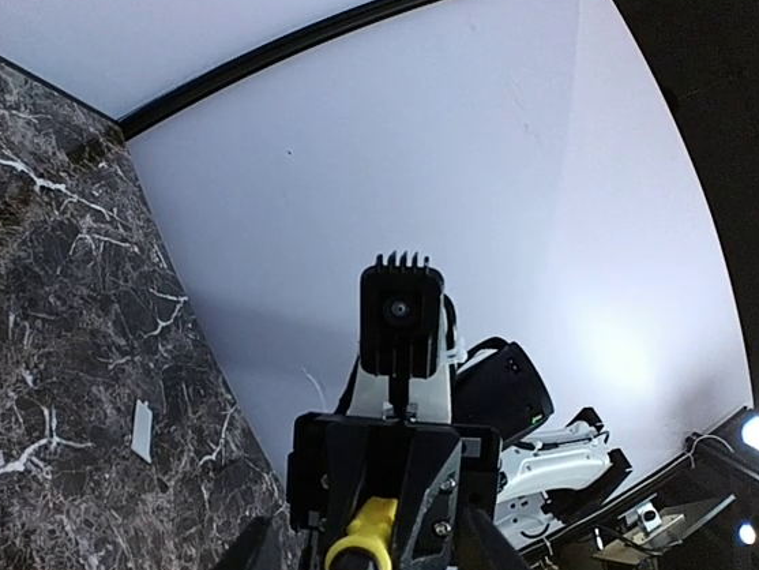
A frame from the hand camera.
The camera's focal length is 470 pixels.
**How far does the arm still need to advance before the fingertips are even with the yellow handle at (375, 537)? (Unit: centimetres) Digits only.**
2.3

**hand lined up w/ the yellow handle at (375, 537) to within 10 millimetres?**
No.

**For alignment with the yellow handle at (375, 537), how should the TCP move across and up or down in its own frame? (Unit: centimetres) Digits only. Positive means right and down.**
(0.2, 3.3)

